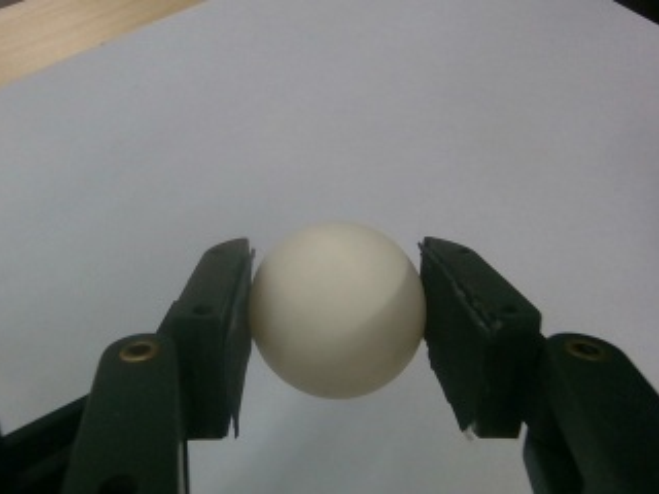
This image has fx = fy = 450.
Let me know the depth of the white ball located at <334, 307>. (Unit: cm) No need to be exact. Answer: Its depth is about 8 cm.
Which is at less depth: pixel <392, 167> or pixel <604, 120>? Answer: I'd say pixel <392, 167>.
What depth does the camera see pixel <141, 322> at (cm)? No need to be exact. Answer: Depth: 21 cm.
